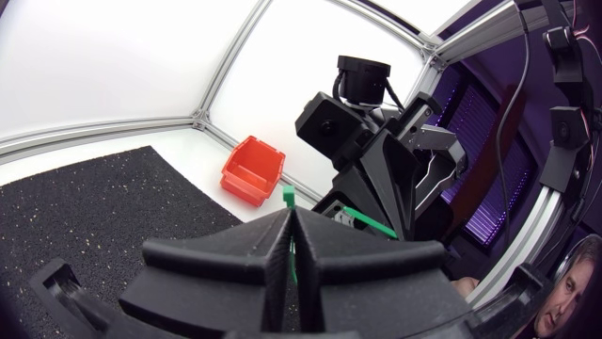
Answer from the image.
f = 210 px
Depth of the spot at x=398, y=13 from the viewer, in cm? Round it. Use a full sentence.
From the viewpoint of this photo, the spot at x=398, y=13 is 58cm away.

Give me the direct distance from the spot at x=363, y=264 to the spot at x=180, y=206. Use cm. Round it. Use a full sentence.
The Euclidean distance from the spot at x=363, y=264 to the spot at x=180, y=206 measures 45cm.

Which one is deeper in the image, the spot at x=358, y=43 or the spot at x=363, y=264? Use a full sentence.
Measured from the camera, the farther of the spot at x=363, y=264 and the spot at x=358, y=43 is the spot at x=358, y=43.

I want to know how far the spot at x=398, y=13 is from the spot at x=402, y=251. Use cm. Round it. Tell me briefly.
Straight-line distance, the spot at x=398, y=13 to the spot at x=402, y=251: 84cm.

